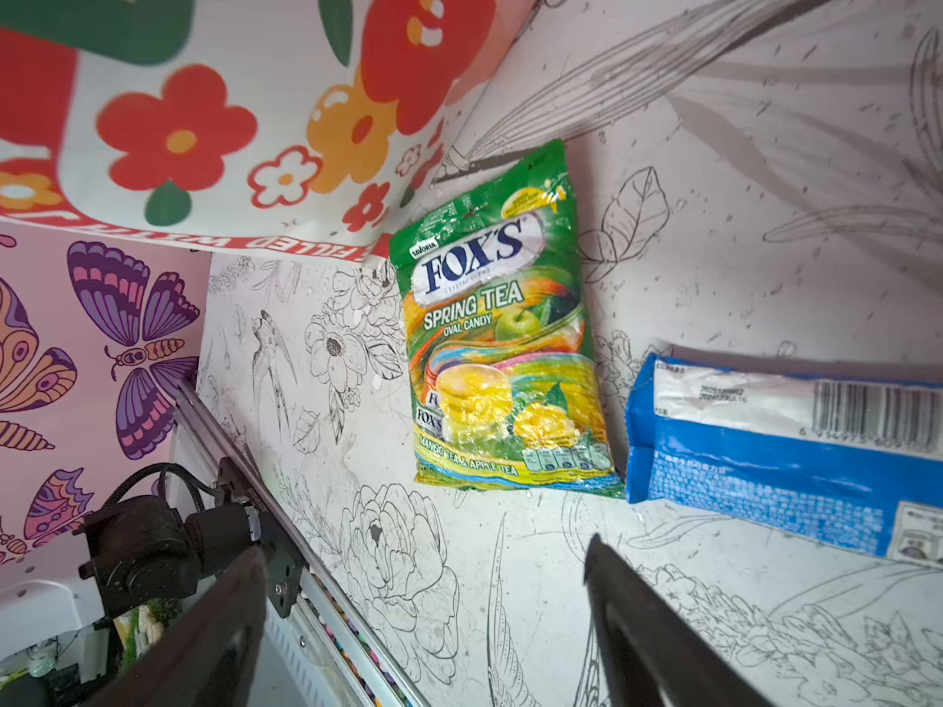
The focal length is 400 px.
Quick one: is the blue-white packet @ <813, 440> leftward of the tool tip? No
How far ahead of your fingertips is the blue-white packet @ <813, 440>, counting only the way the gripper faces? 5.0 centimeters from the fingertips.
